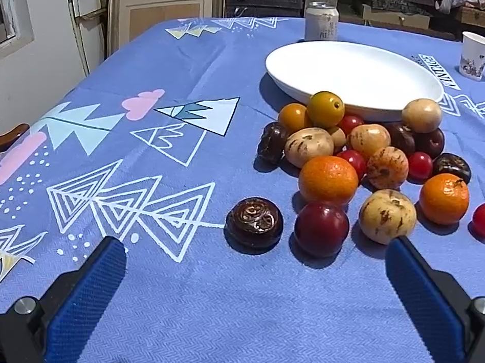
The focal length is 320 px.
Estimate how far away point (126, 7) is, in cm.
144.8
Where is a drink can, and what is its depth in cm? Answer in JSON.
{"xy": [320, 15], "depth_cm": 54.7}
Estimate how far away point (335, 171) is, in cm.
23.7
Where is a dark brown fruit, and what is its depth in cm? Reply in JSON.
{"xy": [255, 224], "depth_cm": 22.0}
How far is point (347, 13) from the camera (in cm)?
144.8
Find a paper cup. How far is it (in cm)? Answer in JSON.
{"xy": [477, 49], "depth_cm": 47.7}
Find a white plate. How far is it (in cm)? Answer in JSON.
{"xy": [374, 81], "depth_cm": 45.7}
